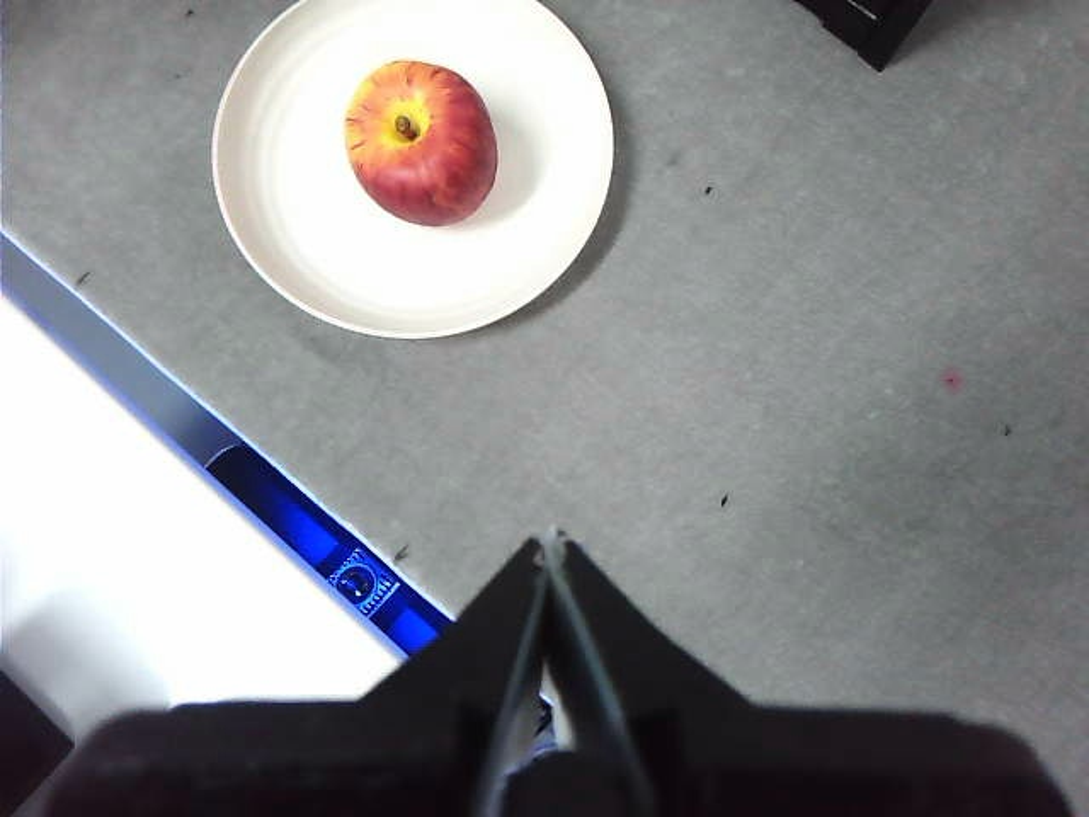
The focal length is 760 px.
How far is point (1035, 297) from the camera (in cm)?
40.1
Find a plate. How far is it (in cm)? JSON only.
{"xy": [376, 273], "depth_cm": 39.5}
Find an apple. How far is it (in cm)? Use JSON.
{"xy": [417, 123], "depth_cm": 34.9}
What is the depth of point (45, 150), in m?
0.41
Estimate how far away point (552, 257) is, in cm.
38.9
